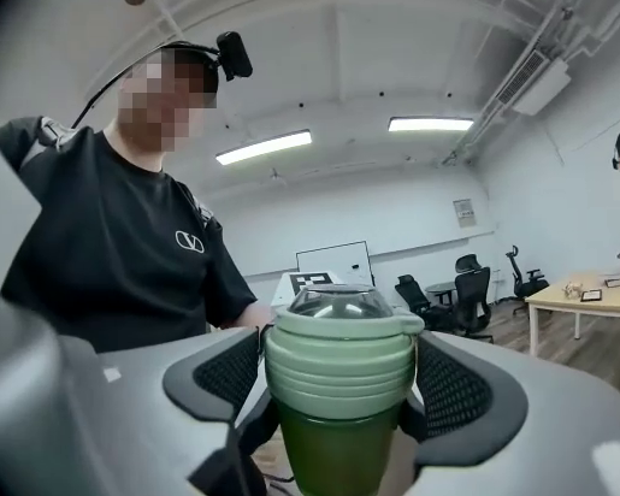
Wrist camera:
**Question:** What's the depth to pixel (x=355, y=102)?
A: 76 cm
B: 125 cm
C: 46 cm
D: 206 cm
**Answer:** D

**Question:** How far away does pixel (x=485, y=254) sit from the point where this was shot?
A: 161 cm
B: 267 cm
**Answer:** B

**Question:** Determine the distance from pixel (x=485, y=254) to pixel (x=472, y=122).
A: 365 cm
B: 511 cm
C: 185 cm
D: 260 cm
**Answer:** D

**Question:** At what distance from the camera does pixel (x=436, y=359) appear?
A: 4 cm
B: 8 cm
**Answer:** B

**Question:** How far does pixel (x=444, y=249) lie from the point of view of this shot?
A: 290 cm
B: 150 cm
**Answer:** A

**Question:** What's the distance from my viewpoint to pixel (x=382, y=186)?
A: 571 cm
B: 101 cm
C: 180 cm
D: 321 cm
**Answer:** D

